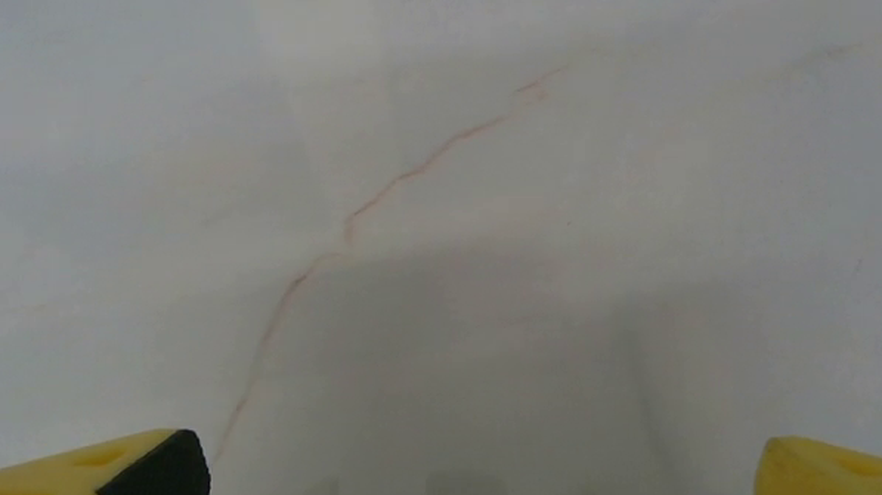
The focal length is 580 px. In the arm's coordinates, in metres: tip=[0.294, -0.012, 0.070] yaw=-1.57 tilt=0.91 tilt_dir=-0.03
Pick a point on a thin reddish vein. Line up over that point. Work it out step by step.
Thin reddish vein: at (370, 206)
Spot straight below the gripper: (467, 488)
Error right in the image ≈ -0.031 m
Error up in the image ≈ 0.082 m
Image right, in the arm's axes = (cos(yaw), sin(yaw)) = (cos(-1.57), sin(-1.57)) = (0.001, -1.000)
Image up, in the arm's axes = (-sin(yaw), cos(yaw)) = (1.000, 0.001)
Move = error right * image right + error up * image up = -0.031 * (0.001, -1.000) + 0.082 * (1.000, 0.001) = (0.082, 0.031) m
Target = tip + move = (0.294, -0.012) + (0.082, 0.031) = (0.376, 0.019) m
Distance to move = sqrt(0.082^2 + 0.031^2) = 0.088 m
Lined up to begin with (within 0.02 m)? 0.088 >= 0.02, so no
